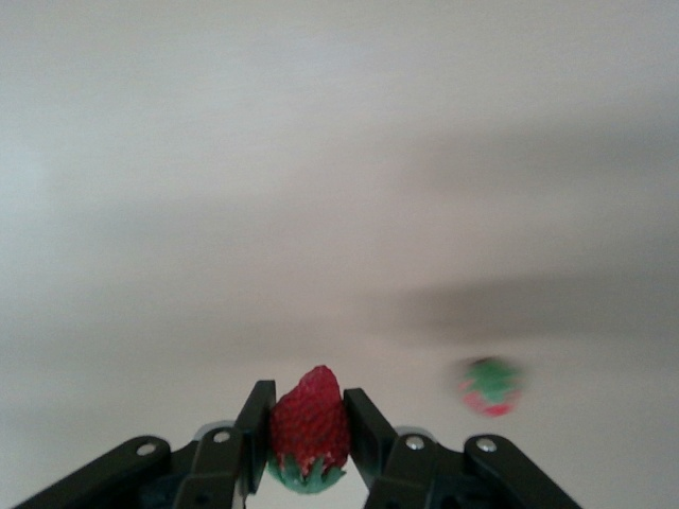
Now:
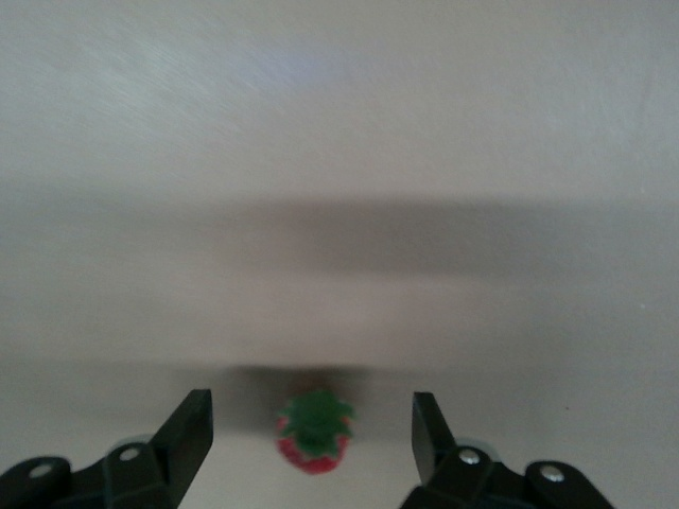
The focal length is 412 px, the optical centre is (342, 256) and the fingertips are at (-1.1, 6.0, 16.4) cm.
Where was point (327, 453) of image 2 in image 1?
[502, 400]
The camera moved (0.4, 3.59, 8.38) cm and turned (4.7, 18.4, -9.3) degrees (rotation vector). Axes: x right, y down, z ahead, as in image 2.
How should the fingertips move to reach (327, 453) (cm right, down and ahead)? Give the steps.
Same point in image 1: (502, 400)
Lens distortion: small, but the shift is too small to rely on once the turn is undone
Depth: about 16.1 cm
Right of the camera = (x - centre x) * depth / focal length = (327 - 342) * 16.1 / 412 = -0.6 cm
Down from the camera = (y - centre y) * depth / focal length = (453 - 256) * 16.1 / 412 = 7.7 cm
From the fingertips = (right, down, depth) - fingertips = (-0.6, 7.7, 16.1) - (-1.1, 6.0, 16.4) = (0.5, 1.7, -0.3) cm
Between the fingers? maybe
